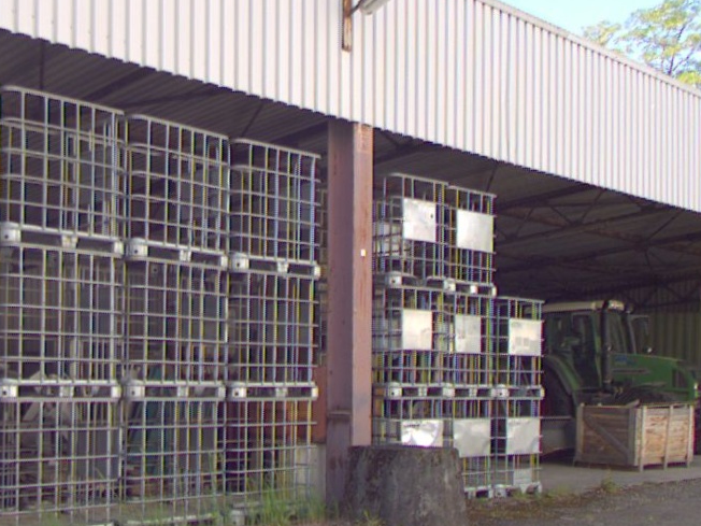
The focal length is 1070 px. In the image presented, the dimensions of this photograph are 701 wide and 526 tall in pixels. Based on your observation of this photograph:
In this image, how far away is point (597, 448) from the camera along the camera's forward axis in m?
18.0

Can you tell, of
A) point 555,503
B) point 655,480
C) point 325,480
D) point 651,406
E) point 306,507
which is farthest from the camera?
point 651,406

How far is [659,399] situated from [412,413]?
673 cm

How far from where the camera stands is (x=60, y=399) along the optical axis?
9678 mm

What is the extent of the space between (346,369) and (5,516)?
4036 millimetres

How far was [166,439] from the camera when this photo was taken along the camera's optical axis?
348 inches

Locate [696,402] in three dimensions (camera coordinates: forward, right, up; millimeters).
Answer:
(21317, 6241, -2558)

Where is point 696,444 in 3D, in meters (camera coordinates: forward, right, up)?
(18.85, 5.54, -2.93)

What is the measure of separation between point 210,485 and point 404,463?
6.25ft

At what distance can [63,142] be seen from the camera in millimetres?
8165

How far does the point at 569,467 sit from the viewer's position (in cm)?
1722

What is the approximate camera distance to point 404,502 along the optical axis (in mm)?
10012

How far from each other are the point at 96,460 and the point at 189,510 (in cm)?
125

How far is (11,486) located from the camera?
9.15 metres

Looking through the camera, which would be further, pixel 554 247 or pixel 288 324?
pixel 554 247

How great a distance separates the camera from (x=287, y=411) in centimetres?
1228

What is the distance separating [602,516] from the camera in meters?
11.6

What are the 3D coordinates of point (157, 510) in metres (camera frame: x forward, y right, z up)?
(8.81, -1.62, -2.01)

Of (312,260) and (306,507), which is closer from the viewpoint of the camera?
(306,507)

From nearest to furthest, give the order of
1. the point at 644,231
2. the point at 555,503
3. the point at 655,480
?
the point at 555,503
the point at 655,480
the point at 644,231

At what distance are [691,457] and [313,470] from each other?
9801 mm

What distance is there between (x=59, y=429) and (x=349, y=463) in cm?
285

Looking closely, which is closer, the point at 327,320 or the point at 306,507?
the point at 306,507
